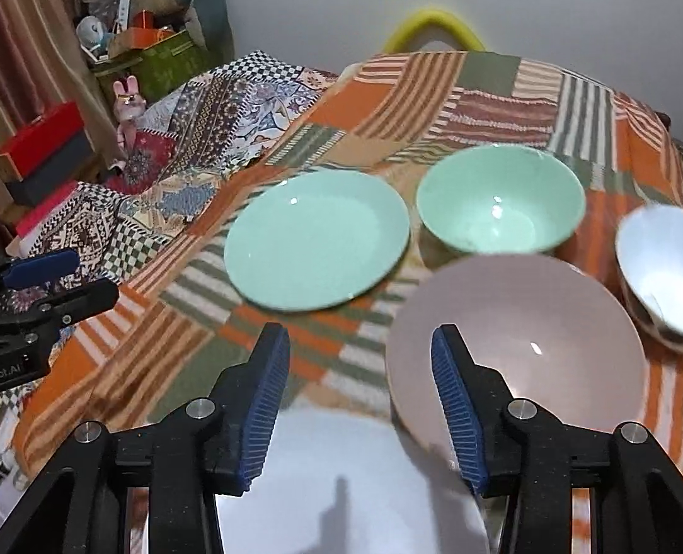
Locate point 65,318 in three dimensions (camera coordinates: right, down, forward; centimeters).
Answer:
(-13.9, 2.4, 16.1)

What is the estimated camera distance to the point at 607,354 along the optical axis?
19.9cm

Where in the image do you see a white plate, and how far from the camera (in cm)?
(344, 529), 19.3 cm

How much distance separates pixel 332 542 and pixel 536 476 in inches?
7.17

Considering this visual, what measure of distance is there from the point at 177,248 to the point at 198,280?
0.435 ft

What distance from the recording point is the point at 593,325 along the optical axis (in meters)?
0.214

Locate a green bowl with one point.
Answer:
(501, 200)

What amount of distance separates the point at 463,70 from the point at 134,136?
830 mm

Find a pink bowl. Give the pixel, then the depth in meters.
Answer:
(533, 347), 0.244 meters

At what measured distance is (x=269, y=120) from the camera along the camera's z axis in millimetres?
796

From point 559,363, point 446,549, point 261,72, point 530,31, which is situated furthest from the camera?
point 530,31

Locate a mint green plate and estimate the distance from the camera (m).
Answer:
[317,240], 0.388 m

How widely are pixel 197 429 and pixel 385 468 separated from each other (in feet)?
0.559

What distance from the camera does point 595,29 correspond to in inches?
38.34

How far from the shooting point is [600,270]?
0.279 metres

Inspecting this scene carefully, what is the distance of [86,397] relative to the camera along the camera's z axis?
1.051 feet

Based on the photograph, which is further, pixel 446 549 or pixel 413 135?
pixel 413 135

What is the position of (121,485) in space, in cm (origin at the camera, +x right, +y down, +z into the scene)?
(-4.8, 4.7, 6.7)

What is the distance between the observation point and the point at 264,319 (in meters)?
0.334

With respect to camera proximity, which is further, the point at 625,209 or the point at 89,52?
the point at 89,52

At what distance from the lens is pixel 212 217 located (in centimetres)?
51.0
